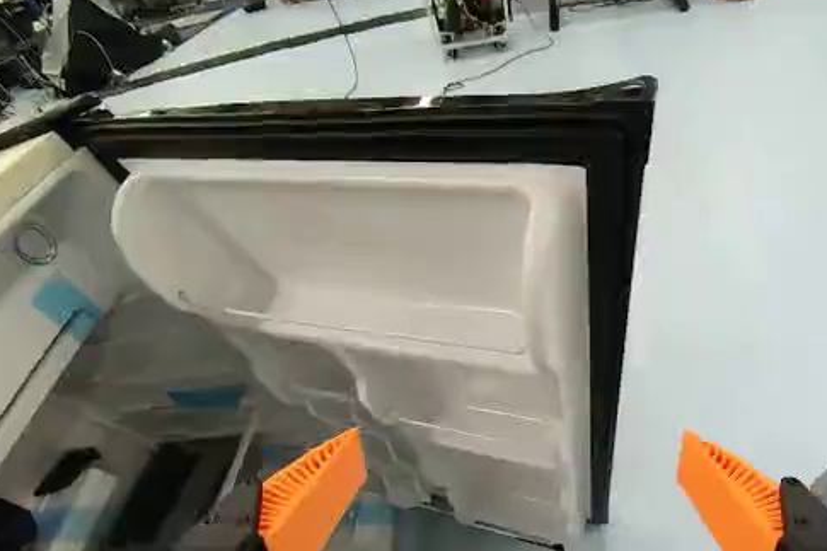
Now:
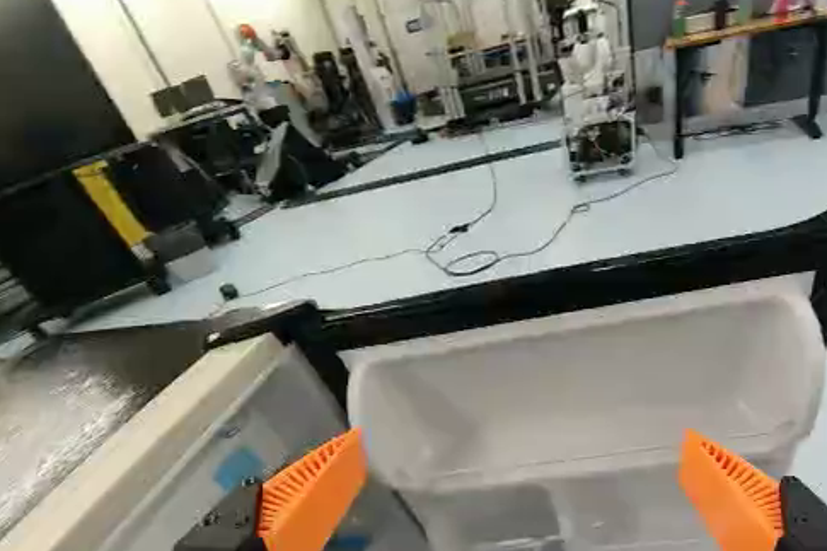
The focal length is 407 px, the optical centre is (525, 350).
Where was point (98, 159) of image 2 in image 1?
out of view
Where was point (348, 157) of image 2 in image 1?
[163, 33]
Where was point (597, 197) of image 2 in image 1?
[471, 74]
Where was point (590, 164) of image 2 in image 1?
[461, 35]
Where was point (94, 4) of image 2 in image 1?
out of view
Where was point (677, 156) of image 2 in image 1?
[553, 28]
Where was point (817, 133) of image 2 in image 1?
[685, 6]
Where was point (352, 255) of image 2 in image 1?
hidden
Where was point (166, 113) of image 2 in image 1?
out of view
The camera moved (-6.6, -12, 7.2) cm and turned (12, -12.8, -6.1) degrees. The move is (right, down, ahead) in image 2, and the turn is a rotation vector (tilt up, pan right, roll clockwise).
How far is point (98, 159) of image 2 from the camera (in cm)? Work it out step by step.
In image 1: out of view, so can't triangulate
Depth by eye ≈ 261.1 cm
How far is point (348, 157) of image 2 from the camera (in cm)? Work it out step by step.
In image 1: (163, 33)
Lens distortion: too large to triangulate
Depth by eye ≈ 523.1 cm
